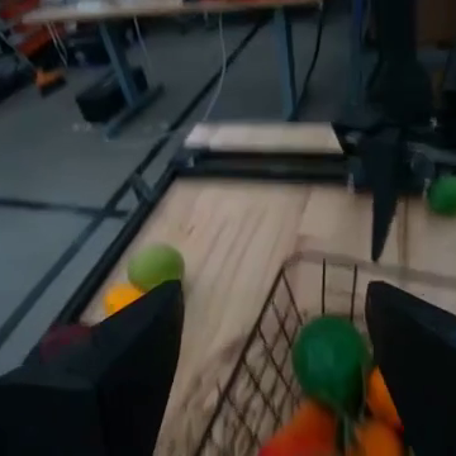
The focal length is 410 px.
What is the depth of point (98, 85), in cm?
301.5
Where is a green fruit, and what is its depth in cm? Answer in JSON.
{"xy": [156, 266], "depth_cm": 49.1}
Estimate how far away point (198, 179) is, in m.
0.725
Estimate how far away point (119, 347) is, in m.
0.068
